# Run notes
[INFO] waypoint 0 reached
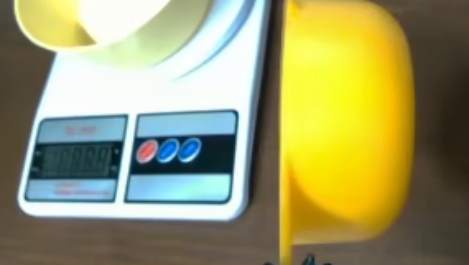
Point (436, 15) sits 315 millimeters from the camera.
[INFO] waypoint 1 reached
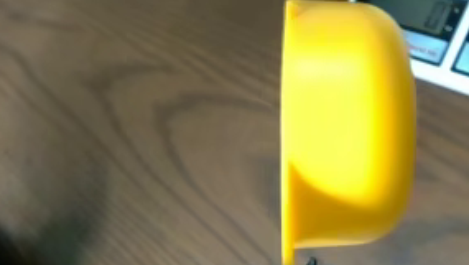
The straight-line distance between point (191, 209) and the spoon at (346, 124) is 262 millimeters.
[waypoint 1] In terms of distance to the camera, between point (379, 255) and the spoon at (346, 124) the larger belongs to point (379, 255).
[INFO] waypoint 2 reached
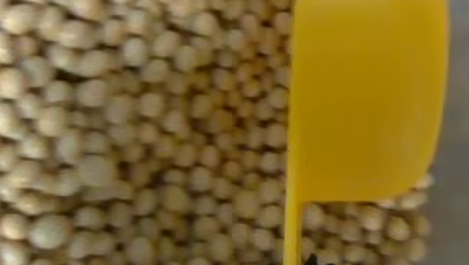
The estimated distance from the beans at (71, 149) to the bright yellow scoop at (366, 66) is 68 millimeters.
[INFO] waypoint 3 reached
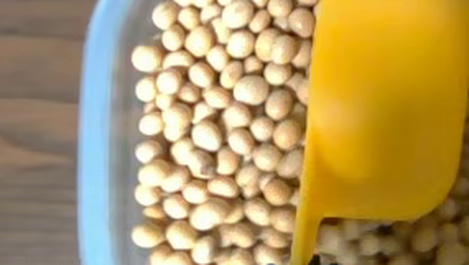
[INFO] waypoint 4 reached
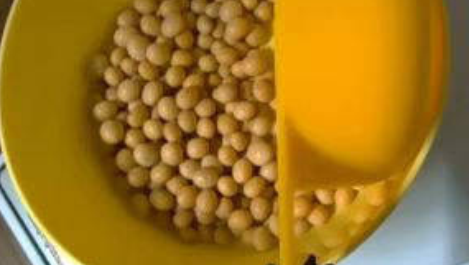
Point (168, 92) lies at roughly 167 millimeters from the camera.
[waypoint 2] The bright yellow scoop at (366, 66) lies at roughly 97 millimeters from the camera.
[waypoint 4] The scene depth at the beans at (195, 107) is 163 millimeters.
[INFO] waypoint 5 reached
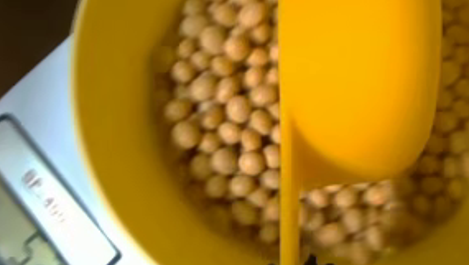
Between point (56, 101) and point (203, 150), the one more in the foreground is point (203, 150).
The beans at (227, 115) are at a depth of 162 millimeters.
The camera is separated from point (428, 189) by 152 millimeters.
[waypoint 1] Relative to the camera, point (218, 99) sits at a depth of 379 millimeters.
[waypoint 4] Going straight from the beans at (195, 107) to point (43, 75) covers 44 millimeters.
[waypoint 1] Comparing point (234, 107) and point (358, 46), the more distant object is point (234, 107).
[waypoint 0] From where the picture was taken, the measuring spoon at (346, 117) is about 108 millimeters away.
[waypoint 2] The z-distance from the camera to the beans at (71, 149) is 123 millimeters.
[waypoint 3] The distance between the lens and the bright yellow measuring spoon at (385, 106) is 99 millimeters.
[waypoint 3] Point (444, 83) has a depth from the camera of 100 millimeters.
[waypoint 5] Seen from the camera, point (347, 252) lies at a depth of 156 millimeters.
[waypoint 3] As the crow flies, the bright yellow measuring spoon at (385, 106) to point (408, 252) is 50 millimeters.
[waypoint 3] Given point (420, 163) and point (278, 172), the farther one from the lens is point (278, 172).
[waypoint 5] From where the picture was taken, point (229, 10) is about 162 millimeters away.
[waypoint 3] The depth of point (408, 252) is 131 millimeters.
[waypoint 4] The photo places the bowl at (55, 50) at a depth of 162 millimeters.
